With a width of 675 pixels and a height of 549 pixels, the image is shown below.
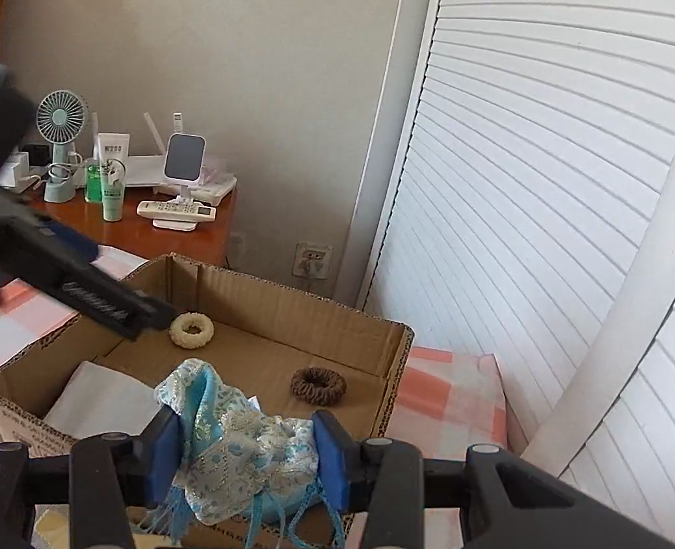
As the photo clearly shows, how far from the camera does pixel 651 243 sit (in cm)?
28.9

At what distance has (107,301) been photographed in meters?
0.222

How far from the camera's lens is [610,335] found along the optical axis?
321 millimetres

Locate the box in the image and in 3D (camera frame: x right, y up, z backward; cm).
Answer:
[238, 353], at (-9.3, -7.5, -44.9)

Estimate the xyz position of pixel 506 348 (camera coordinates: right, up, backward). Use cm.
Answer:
(20.0, -8.3, -53.7)

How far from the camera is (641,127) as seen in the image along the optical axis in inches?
13.53

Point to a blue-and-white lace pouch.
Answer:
[239, 445]

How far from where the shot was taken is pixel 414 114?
956 millimetres

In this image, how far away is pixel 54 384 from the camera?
330mm

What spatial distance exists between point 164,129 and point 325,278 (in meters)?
0.523

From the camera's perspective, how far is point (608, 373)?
31.5 cm

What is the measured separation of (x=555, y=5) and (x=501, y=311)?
37.4 centimetres

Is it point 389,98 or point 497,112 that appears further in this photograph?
point 389,98

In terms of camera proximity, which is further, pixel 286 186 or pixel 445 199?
pixel 286 186

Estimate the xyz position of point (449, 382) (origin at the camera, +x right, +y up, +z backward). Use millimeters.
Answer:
(120, -110, -490)

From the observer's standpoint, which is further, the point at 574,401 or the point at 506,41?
the point at 506,41

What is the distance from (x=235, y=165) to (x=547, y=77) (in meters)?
0.727

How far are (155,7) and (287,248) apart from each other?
0.639 m

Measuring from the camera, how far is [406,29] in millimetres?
920
